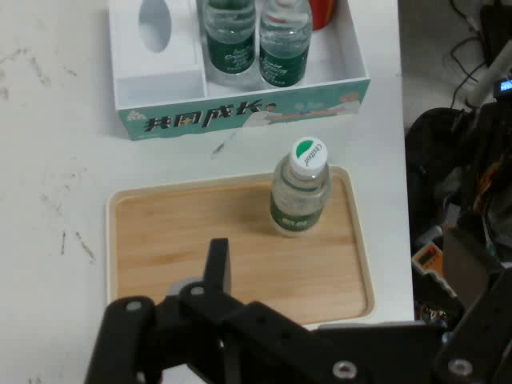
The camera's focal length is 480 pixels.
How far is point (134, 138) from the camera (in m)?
0.620
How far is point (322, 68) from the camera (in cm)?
66.4
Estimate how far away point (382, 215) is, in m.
0.597
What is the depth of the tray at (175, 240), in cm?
56.4
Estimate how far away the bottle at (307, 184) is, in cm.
46.3
